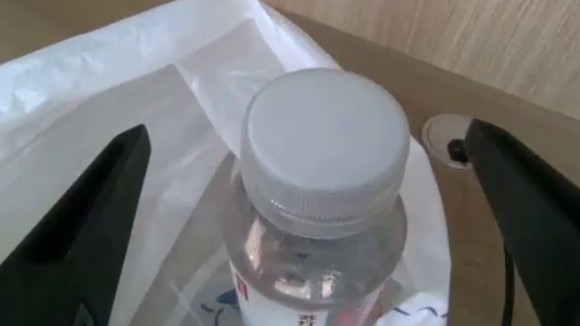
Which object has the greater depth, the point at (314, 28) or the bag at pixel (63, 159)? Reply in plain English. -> Farther: the point at (314, 28)
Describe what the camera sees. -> A clear plastic bottle with a white screw cap and a printed label stands upright between two black gripper fingers. Thin white plastic, which looks like a bag, is spread around and behind it. A brown wood-like surface and a small round cable hole with a dark cable are visible on the right.
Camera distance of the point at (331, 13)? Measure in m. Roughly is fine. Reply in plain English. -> Around 0.42 m.
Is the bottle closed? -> Yes, its cap is on.
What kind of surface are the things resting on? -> A brown, wood-like tabletop
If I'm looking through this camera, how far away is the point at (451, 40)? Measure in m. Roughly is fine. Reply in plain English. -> Maybe 0.37 m.
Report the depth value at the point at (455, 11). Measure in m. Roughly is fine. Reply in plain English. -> About 0.35 m from the camera.
